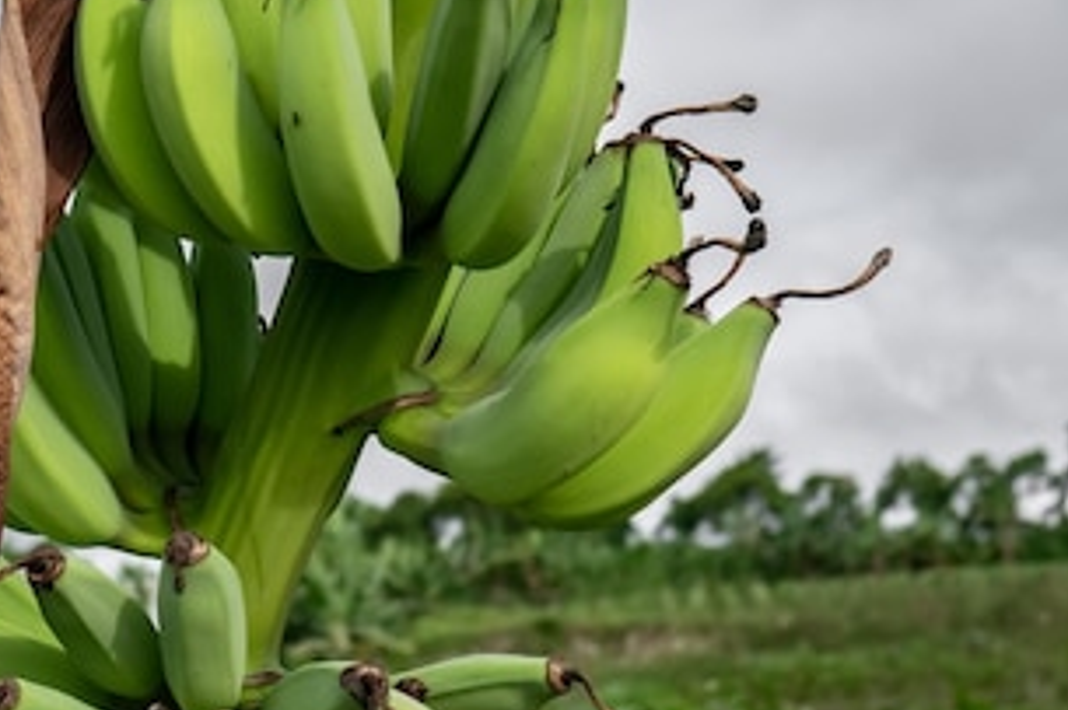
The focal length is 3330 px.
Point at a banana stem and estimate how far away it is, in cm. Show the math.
Position in the image: (309, 424)
Edges: (250, 666), (369, 274)
Size in pixels = √((369 − 250)² + (666 − 274)²) = 410 px
Actual size ≈ 15.5 cm
Distance = focal length × actual size ÷ size in pixels = 3330 × 15.5 ÷ 410 = 125.9 cm
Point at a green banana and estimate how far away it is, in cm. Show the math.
Position in the image: (677, 417)
Edges: (551, 526), (884, 250)
Size in pixels = √((884 − 551)² + (526 − 250)²) = 433 px
Actual size ≈ 17.3 cm
Distance = focal length × actual size ÷ size in pixels = 3330 × 17.3 ÷ 433 = 133.0 cm
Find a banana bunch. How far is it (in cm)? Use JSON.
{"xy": [194, 697], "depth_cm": 121.6}
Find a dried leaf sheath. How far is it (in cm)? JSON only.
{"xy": [1, 292], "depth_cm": 115.2}
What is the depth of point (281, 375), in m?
1.264
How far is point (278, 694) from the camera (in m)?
1.236
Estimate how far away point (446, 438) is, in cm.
128.0
